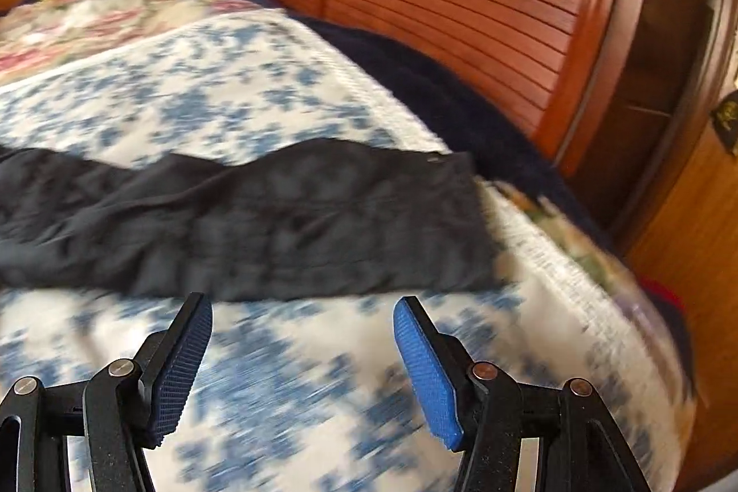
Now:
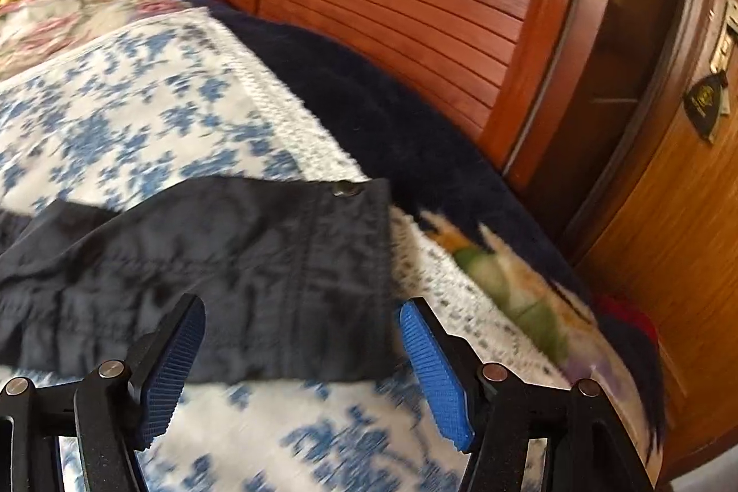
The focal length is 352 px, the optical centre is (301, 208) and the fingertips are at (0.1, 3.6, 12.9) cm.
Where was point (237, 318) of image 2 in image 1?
[368, 241]
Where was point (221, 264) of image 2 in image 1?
[347, 203]
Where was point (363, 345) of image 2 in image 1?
[471, 261]
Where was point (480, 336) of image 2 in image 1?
[549, 267]
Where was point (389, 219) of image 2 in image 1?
[473, 181]
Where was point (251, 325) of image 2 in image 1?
[380, 245]
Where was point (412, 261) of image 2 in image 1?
[492, 213]
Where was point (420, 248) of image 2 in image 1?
[497, 205]
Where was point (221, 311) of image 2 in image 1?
[354, 236]
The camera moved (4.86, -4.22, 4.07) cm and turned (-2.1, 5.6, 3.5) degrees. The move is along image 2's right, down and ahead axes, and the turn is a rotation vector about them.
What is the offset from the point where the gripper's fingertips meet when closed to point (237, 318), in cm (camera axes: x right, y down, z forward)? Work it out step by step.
Match in image 1: (368, 241)
Lens distortion: small
With the camera's turn undone = (368, 241) rotated by (2.1, -5.6, -3.5) degrees = (334, 225)
Disparity in x = 334 - 237 = 97 px
Pixels from centre = 334 - 301 = 33 px
Depth = (focal length * move right - pixels from centre * move ahead) / disparity = (352 * 4.86 - 33 * 4.07) / 97 = (1710.72 - 134.31) / 97 = 1576.41 / 97 = 16.3 cm
Right of the camera: about -3.2 cm
Down from the camera: about 5.3 cm
Offset = (right, down, depth) - fingertips = (-3.2, 5.3, 16.3) - (0.1, 3.6, 12.9) = (-3.3, 1.7, 3.4) cm
If I closed now, would that point be between the fingertips? no
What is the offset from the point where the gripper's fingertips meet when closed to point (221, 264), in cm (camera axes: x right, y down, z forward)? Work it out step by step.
Match in image 1: (347, 203)
Lens distortion: small
With the camera's turn undone = (347, 203) rotated by (2.1, -5.6, -3.5) degrees = (312, 188)
Disparity in x = 312 - 221 = 91 px
Pixels from centre = 312 - 301 = 11 px
Depth = (focal length * move right - pixels from centre * move ahead) / disparity = (352 * 4.86 - 11 * 4.07) / 91 = (1710.72 - 44.77) / 91 = 1665.95 / 91 = 18.3 cm
Right of the camera = (x - centre x) * depth / focal length = (221 - 301) * 18.3 / 352 = -4.2 cm
Down from the camera = (y - centre y) * depth / focal length = (264 - 208) * 18.3 / 352 = 2.9 cm
Offset = (right, down, depth) - fingertips = (-4.2, 2.9, 18.3) - (0.1, 3.6, 12.9) = (-4.3, -0.7, 5.4) cm
If I closed now, would that point be between the fingertips? no
